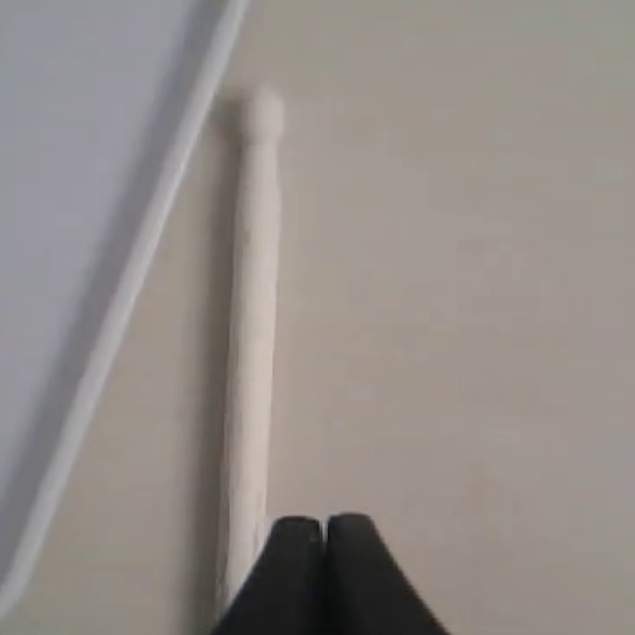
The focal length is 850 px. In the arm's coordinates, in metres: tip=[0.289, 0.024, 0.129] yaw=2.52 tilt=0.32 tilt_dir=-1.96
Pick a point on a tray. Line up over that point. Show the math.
Tray: at (140, 273)
Spot straight below the gripper: (348, 433)
Gap right in the picture ≈ -0.066 m
Gap up in the picture ≈ 0.047 m
Picture right, in the arm's axes = (cos(yaw), sin(yaw)) = (cos(2.52), sin(2.52)) = (-0.813, 0.582)
Picture up, in the arm's axes = (-sin(yaw), cos(yaw)) = (-0.582, -0.813)
Move = gap right × picture right + gap up × picture up = -0.066 × (-0.813, 0.582) + 0.047 × (-0.582, -0.813) = (0.026, -0.077) m
New position = tip + move = (0.289, 0.024) + (0.026, -0.077) = (0.315, -0.053) m
Length of the move = √(0.026² + (-0.077)²) = 0.081 m
Lined up already (within 0.02 m)? 0.081 ≥ 0.02, so no
